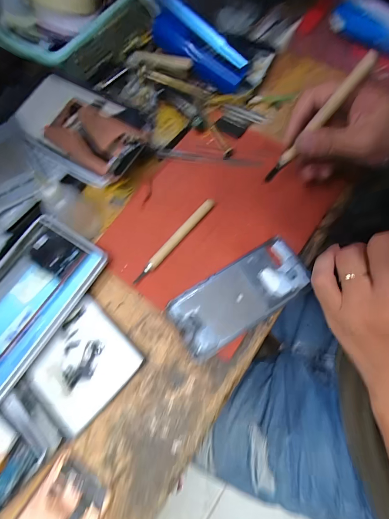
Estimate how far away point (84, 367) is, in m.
0.289
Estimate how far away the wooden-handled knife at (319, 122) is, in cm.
25.6
